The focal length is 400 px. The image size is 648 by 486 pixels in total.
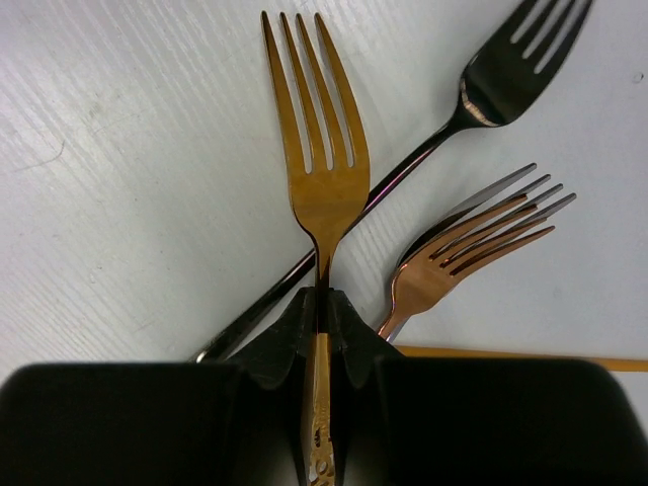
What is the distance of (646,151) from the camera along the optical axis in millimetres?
148

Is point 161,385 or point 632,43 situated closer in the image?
point 161,385

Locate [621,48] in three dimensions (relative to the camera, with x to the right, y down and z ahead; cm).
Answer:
(10.2, -6.6, 13.4)

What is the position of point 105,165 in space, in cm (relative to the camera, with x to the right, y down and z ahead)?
(-7.1, -2.5, 13.1)

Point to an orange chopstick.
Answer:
(446,352)

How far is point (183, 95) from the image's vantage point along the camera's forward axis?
0.126 metres

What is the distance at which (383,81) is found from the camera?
0.427 ft

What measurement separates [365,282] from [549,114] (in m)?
0.089

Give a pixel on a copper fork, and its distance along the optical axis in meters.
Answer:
[456, 253], 0.147 meters

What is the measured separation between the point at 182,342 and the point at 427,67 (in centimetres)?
13.5

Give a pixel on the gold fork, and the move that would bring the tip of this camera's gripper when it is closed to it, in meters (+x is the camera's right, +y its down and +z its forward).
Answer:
(316, 172), offset (-0.001, -0.043, -0.021)

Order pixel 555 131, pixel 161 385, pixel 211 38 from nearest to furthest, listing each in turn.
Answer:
pixel 161 385 → pixel 211 38 → pixel 555 131

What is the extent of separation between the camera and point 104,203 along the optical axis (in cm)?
13.5

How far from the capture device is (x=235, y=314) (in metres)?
0.155

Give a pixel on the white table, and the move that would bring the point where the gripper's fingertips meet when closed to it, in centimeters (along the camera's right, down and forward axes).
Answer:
(111, 172), offset (-7.0, -4.4, -1.7)

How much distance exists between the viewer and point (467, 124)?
0.132 m

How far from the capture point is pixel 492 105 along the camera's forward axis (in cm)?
12.7

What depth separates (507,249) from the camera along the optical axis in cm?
14.9

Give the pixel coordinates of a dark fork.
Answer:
(506, 76)

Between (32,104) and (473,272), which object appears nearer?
(32,104)

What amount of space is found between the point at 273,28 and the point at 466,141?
7.4cm

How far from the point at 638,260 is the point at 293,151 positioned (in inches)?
5.92
